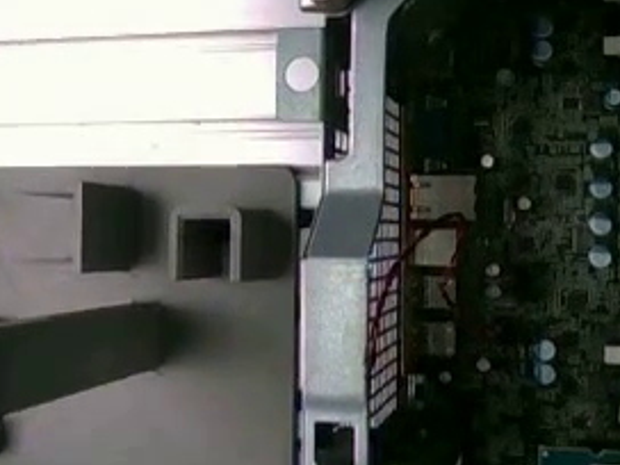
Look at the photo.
Question: Pixel [192, 247] is how far from the camera in centimeters?
Answer: ~37.0 cm

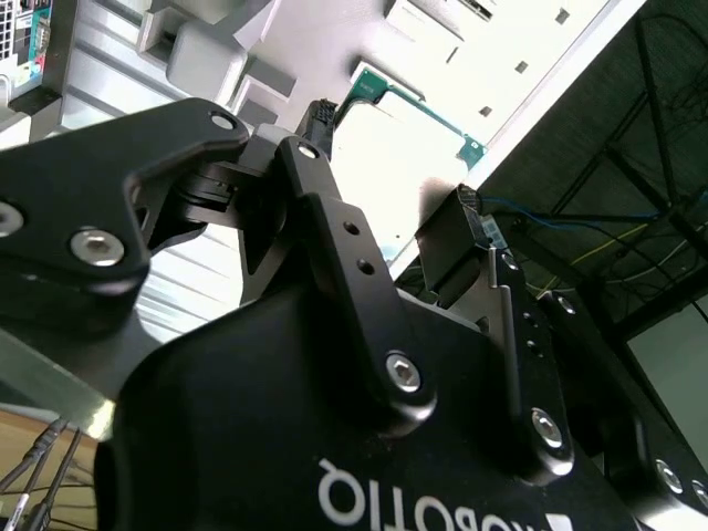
Question: Pixel [44, 31] is how far from the camera in centimeters?
Answer: ~29.9 cm

